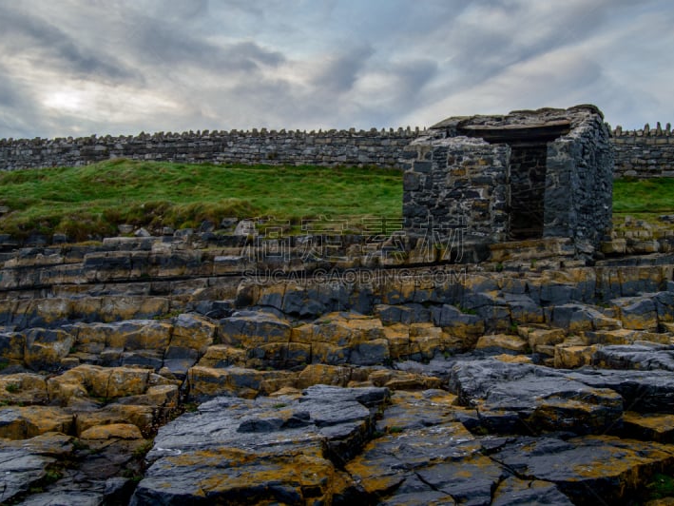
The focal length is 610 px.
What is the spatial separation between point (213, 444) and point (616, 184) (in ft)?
83.2

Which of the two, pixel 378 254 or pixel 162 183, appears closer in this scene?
pixel 378 254

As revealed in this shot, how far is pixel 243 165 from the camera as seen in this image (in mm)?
33023

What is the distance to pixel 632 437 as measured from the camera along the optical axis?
24.5 ft

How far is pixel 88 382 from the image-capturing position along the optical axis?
10730mm

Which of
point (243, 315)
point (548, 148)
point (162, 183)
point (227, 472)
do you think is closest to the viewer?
point (227, 472)

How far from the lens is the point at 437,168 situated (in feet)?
54.5

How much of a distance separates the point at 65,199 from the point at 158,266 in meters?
12.1

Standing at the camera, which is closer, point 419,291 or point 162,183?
point 419,291

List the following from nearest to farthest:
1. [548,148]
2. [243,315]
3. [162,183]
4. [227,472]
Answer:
[227,472] < [243,315] < [548,148] < [162,183]

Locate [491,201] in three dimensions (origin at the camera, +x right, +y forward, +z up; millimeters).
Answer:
(4064, 16114, 1367)

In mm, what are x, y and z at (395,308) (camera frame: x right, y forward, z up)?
(1244, 12932, -1172)

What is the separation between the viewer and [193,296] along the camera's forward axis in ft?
46.2

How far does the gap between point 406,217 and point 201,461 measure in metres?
10.9

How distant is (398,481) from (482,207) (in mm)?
10575

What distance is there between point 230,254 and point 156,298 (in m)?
3.11

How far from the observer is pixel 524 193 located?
59.8ft

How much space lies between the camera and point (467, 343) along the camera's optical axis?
12145mm

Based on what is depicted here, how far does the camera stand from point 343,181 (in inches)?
1152

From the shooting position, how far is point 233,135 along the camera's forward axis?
3404cm

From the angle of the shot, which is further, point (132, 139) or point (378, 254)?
point (132, 139)

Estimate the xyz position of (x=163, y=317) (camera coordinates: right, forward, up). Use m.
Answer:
(-3.76, 13.40, -1.39)

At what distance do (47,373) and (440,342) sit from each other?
24.4ft
